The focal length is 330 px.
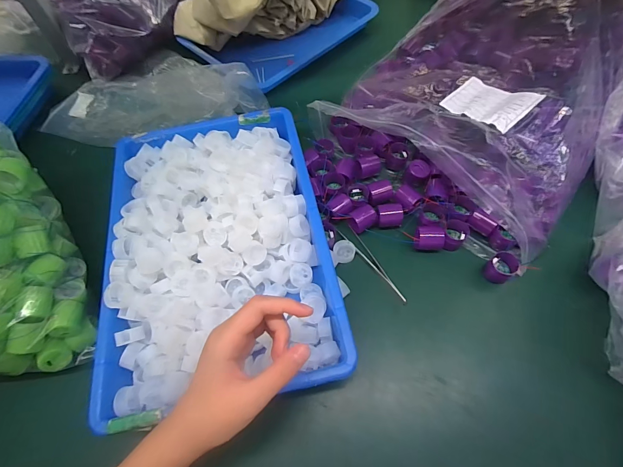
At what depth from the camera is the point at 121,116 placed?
1.814 feet

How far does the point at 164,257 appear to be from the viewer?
36.8 cm

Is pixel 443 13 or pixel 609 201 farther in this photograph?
pixel 443 13

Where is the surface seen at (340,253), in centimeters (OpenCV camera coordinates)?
(3.7, 2.5, 42.3)

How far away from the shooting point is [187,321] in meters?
0.344

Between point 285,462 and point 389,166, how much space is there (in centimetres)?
38.5

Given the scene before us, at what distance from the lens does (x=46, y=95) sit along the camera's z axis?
592 millimetres

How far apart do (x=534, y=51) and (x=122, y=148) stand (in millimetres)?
608

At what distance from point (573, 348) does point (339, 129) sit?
39.6 centimetres

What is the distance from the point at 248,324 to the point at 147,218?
0.756ft

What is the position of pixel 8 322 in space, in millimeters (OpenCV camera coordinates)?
(-290, 86, 320)

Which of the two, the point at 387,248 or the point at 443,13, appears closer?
the point at 387,248

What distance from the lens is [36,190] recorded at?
0.380 m

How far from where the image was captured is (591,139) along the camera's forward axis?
0.425 m

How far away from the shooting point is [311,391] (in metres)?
0.348

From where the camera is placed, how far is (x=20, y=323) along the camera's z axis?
0.322 meters

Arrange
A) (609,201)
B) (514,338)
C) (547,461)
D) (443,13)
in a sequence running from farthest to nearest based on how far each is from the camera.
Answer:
(443,13) > (609,201) > (514,338) > (547,461)

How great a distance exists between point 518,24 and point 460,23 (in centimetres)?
8.2

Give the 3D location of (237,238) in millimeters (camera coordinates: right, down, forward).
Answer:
(-85, 5, 384)

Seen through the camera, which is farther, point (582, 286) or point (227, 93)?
point (227, 93)

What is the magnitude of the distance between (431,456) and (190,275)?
1.000 ft

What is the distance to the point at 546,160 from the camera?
0.388m

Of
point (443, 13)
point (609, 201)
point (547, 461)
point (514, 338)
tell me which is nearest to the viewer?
point (547, 461)
